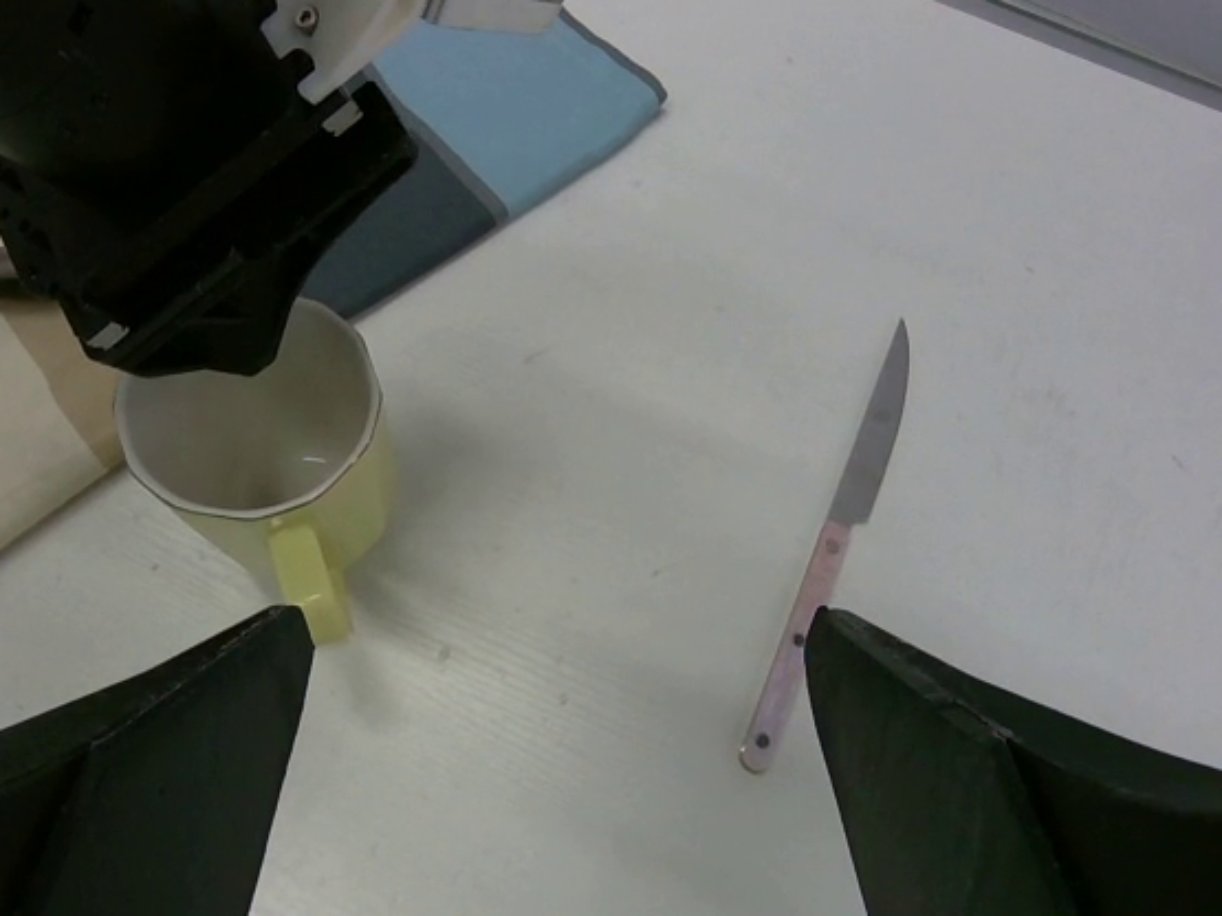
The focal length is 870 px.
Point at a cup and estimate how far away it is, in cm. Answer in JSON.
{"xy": [274, 461], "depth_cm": 35.5}
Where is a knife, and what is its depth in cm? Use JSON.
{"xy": [864, 472], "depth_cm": 39.8}
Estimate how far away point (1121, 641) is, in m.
0.379
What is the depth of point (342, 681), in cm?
35.2
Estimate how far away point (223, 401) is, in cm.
31.1
